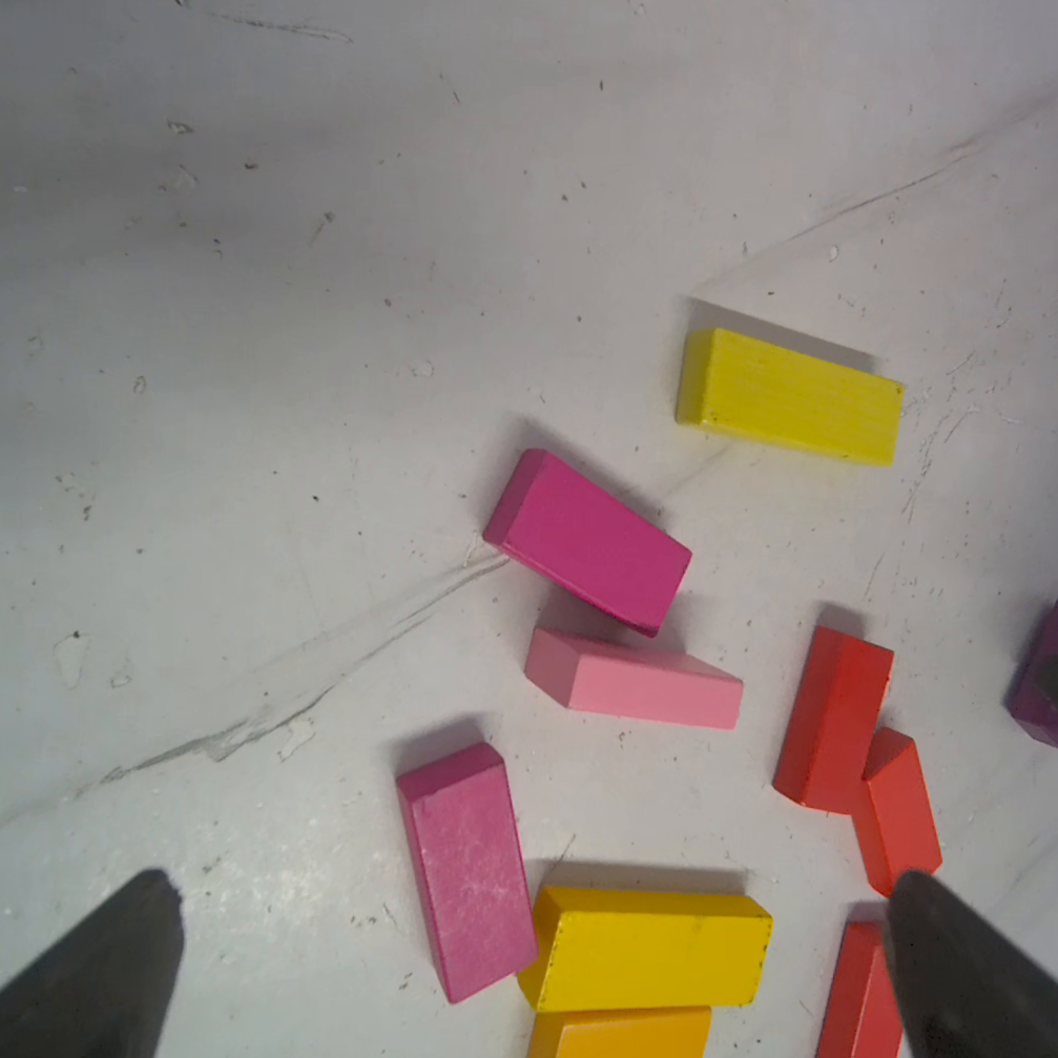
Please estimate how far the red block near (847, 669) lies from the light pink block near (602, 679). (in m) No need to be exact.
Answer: A string stretched from the red block near (847, 669) to the light pink block near (602, 679) would measure 0.12 m.
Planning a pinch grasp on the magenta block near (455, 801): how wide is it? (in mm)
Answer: The breadth of the magenta block near (455, 801) is about 30 mm.
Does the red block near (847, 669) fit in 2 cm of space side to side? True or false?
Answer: false
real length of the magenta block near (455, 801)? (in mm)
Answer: From one end to the other, the magenta block near (455, 801) is roughly 63 mm.
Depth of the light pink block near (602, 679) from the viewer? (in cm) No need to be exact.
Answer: The z-distance from the camera to the light pink block near (602, 679) is 19 cm.
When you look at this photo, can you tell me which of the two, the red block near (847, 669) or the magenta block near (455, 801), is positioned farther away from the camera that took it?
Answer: Of the red block near (847, 669) and the magenta block near (455, 801), the one with the larger depth is the red block.
